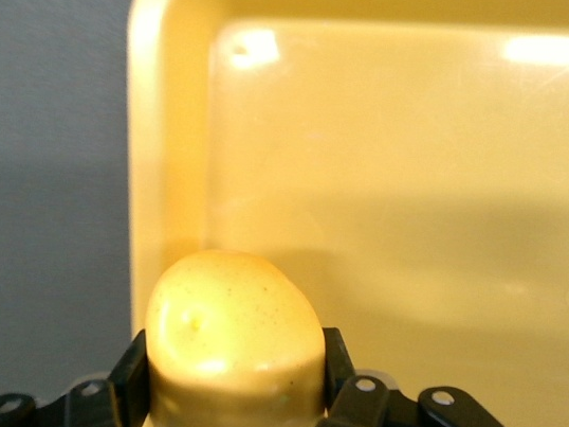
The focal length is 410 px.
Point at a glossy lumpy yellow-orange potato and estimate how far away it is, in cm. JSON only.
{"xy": [236, 340], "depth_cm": 11.8}
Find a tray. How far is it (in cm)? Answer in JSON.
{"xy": [372, 121], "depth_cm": 17.5}
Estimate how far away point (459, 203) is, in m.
0.177
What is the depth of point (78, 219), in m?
0.204
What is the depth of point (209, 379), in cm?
11.4
